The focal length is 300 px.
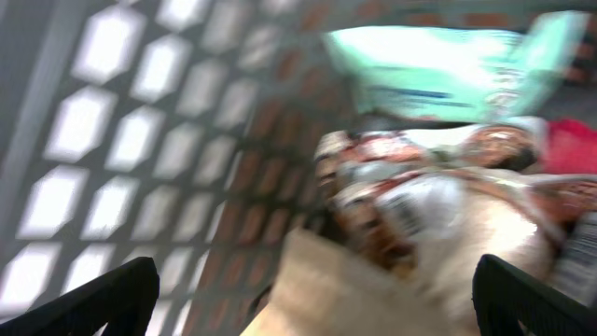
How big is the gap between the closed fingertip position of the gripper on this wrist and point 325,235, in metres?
0.162

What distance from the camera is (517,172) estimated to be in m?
0.180

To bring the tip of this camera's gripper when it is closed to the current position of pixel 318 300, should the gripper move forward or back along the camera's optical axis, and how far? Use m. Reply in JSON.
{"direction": "forward", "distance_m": 0.092}

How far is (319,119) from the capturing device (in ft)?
0.763

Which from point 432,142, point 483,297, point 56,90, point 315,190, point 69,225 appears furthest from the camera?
point 315,190

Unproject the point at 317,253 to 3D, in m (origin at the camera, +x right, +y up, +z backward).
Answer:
(0.011, -0.055, -0.195)

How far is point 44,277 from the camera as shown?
0.149m

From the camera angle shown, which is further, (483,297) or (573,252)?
(573,252)

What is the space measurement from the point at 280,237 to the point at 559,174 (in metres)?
0.186

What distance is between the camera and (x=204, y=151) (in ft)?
0.600

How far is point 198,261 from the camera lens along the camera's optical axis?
0.205 metres

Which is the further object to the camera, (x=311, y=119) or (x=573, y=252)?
(x=311, y=119)

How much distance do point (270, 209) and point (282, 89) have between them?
0.089m

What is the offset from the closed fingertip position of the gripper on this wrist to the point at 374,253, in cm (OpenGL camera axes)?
(4.8, -2.0, -9.8)

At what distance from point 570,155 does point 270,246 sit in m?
0.203

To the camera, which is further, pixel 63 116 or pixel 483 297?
pixel 63 116

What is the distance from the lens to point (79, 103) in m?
0.136

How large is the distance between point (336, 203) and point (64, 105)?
171 millimetres

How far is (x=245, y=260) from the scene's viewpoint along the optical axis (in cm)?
23.0

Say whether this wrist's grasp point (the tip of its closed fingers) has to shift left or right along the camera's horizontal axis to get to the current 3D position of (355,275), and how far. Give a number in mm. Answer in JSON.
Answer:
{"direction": "right", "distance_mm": 34}

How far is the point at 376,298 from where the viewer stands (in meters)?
0.170

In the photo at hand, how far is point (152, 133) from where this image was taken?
0.528ft

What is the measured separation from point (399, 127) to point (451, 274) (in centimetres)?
11.6

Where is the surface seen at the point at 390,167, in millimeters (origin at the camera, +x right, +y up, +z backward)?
(62, 1, -208)

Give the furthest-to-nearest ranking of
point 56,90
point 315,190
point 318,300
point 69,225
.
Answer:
point 315,190
point 318,300
point 69,225
point 56,90

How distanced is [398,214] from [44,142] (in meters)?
0.183

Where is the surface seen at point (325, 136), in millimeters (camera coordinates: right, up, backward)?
(20, 25, -241)
